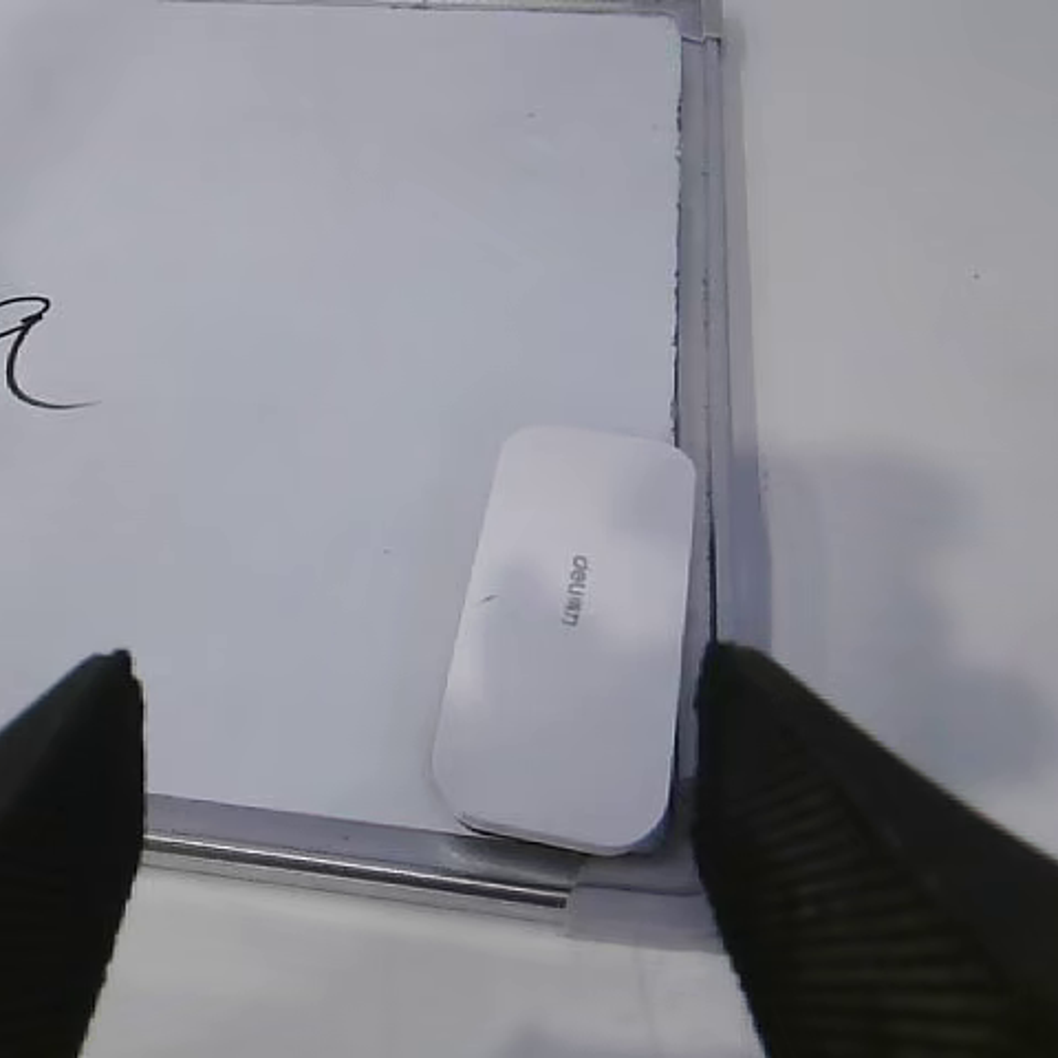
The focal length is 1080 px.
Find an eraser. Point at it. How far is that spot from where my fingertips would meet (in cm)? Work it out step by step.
Where the fingertips would meet: at (413, 716), depth ≈ 12.1 cm
Eraser: at (574, 635), depth ≈ 30.5 cm
Ahead = object depth − fingertip depth = 30.5 − 12.1 = 18.4 cm
Right of the fingertips ≈ 4.4 cm
Down from the fingertips ≈ 1.6 cm
Total distance = √(ahead² + right² + down²) = √(18.4² + 4.4² + 1.6²) = 19.0 cm
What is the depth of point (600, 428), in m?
0.383
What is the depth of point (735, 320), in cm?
41.6
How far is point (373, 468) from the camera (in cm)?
37.9
